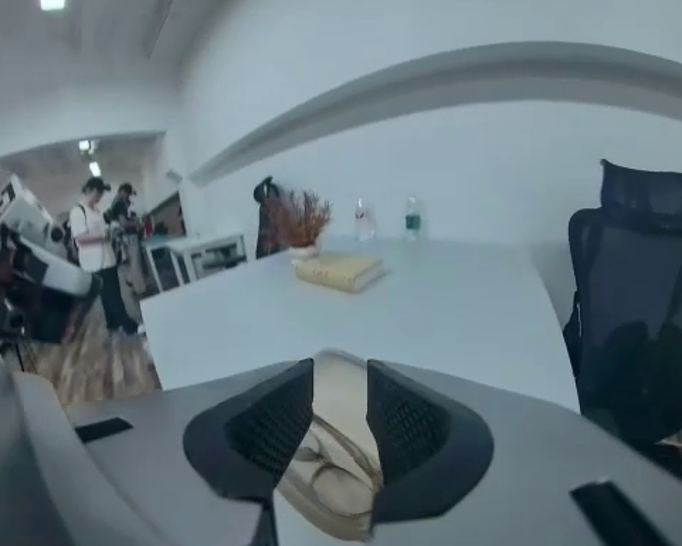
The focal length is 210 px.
- depth of pixel <348, 268>
Give it in millimeters. Tell me briefly.
- The depth of pixel <348, 268> is 551 mm.
- Based on this photo, what's the distance between pixel <348, 268> and pixel <472, 231>? Give it in millimeters. Use a full sentence.
- Taking depth into account, pixel <348, 268> and pixel <472, 231> are 611 mm apart.
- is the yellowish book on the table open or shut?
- The book is shut.
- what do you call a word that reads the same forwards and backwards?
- It's called a palindrome.
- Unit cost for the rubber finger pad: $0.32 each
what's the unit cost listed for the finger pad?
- The finger pad costs $0.32 each.
- Is it the case that pixel <284, 121> is closer to the camera than the case at <339, 402>?
- no
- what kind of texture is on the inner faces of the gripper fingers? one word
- Textured
- Which of pixel <234, 274> and pixel <528, 335> is at the greater distance from the camera? Use a full sentence.
- Of pixel <234, 274> and pixel <528, 335>, the more distant from the viewpoint is pixel <234, 274>.
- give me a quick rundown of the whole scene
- A gripper with two dark fingers is facing a white table with a book, a reddish dried plant in a pale pot and two bottles on it. A dark office chair is on the right. In the background on the left, people are standing near some equipment and more white tables.
